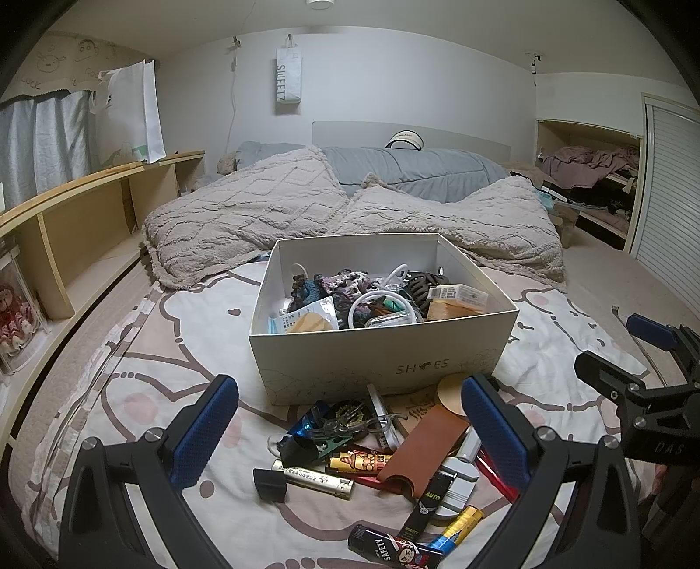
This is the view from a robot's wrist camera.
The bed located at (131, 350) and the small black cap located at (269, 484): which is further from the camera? bed
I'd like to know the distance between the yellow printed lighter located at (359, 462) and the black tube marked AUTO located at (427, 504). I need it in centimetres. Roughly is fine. 8
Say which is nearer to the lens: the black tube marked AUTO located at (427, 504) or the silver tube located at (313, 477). black tube marked AUTO
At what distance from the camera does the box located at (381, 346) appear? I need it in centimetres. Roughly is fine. 26
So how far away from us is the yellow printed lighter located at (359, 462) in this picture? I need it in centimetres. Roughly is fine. 22
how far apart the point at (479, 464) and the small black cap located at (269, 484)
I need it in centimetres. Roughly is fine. 21
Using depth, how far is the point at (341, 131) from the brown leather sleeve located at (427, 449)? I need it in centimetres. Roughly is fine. 133
